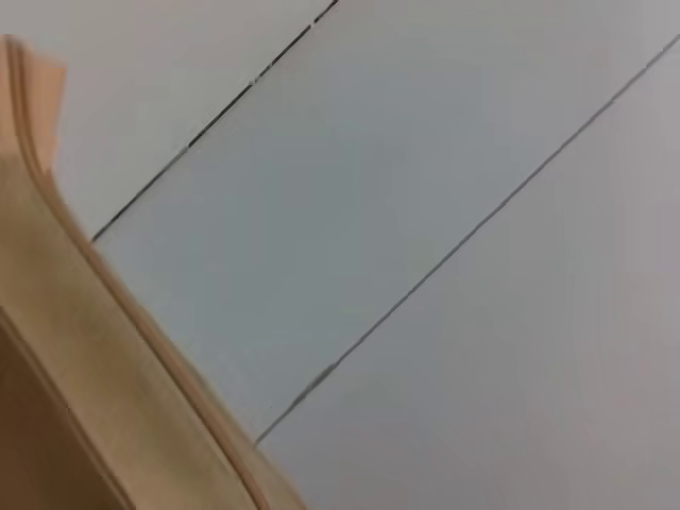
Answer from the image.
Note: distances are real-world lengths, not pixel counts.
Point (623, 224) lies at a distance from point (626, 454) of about 17.7 cm.
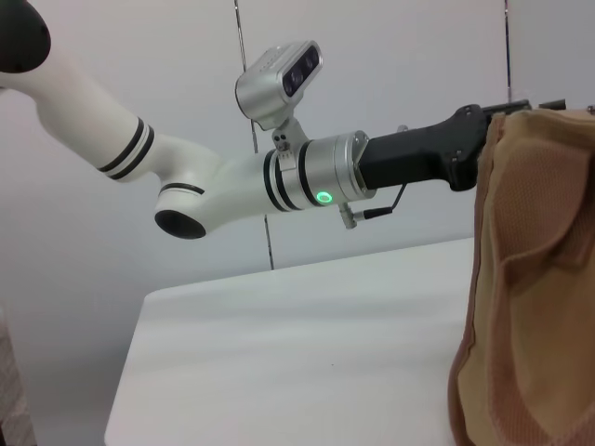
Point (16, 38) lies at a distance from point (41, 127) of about 34.4 cm.
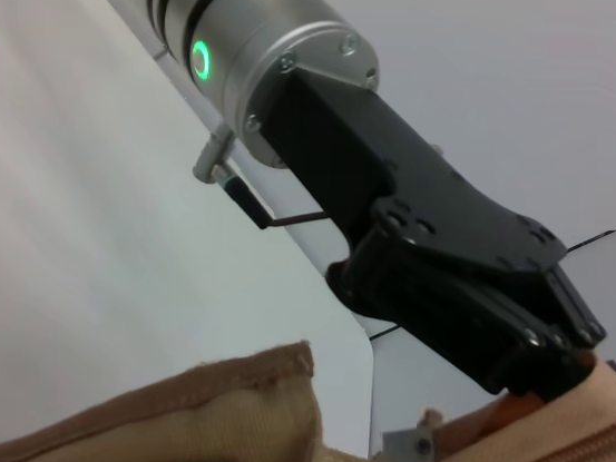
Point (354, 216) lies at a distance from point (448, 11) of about 47.3 cm.
